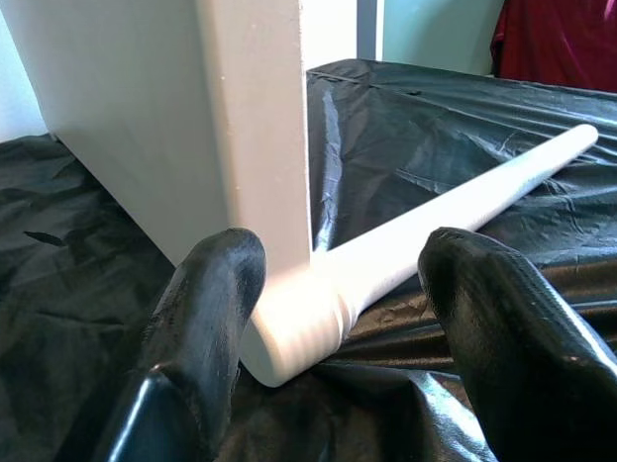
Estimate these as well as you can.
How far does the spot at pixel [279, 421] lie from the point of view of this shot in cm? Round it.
18 cm
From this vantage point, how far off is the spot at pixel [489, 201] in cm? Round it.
29 cm
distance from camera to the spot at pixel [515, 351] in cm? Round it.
6 cm
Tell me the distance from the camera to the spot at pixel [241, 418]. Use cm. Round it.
18 cm
